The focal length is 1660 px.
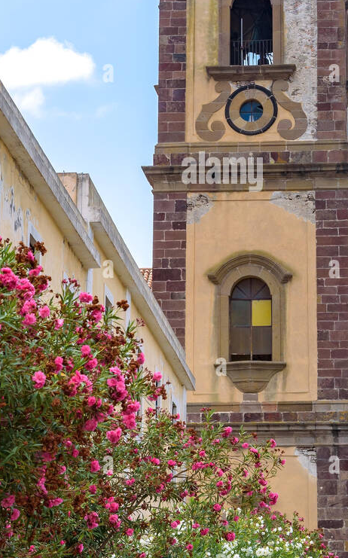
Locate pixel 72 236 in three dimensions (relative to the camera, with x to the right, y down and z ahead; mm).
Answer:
(-1593, -664, 26115)

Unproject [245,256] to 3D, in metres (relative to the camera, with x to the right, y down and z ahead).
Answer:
(1.82, -0.58, 42.32)

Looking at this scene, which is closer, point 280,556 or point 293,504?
point 280,556

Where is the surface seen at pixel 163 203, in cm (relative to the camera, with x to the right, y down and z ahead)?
(-26, -195, 4283)

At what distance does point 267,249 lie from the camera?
42.3m

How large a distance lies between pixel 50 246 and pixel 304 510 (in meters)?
17.4

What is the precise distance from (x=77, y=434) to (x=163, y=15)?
3165 cm

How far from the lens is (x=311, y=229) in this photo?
42151mm

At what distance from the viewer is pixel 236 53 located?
145 ft

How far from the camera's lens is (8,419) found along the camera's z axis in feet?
41.6

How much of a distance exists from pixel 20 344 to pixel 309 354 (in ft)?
95.7

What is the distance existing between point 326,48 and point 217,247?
19.4 feet

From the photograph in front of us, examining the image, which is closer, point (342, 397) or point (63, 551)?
point (63, 551)

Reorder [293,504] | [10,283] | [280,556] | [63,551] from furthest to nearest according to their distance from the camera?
1. [293,504]
2. [280,556]
3. [63,551]
4. [10,283]

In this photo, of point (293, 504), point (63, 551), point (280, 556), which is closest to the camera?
point (63, 551)

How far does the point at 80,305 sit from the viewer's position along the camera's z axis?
1564 centimetres

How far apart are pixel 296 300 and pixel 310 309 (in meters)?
0.42

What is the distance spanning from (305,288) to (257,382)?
2.70 metres

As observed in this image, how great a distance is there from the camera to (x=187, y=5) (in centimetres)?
4386

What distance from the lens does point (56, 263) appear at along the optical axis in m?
25.2

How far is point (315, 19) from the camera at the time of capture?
43125mm

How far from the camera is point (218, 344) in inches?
1652
